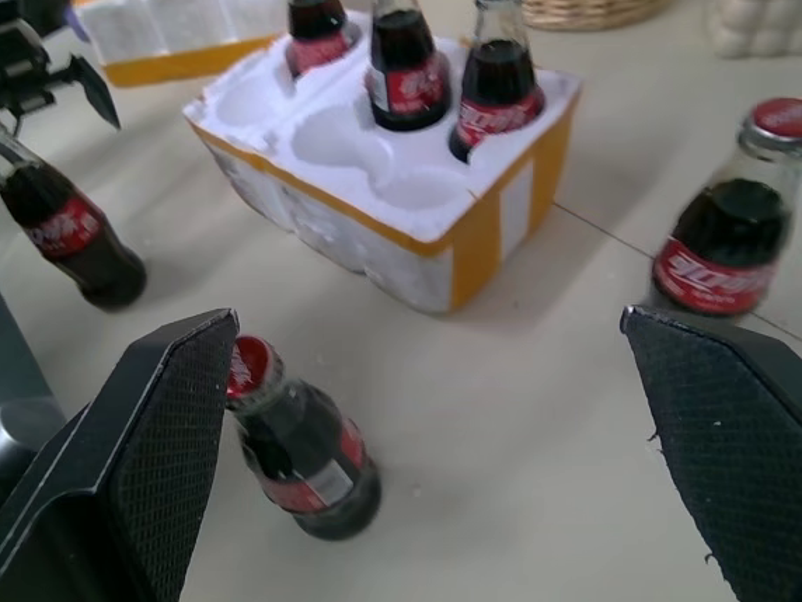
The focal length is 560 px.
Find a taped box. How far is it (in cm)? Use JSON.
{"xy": [414, 218], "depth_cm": 32.8}
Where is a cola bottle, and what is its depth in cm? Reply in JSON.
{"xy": [407, 77], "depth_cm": 38.7}
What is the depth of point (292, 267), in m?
0.457
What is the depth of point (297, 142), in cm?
39.5
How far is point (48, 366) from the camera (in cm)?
44.5
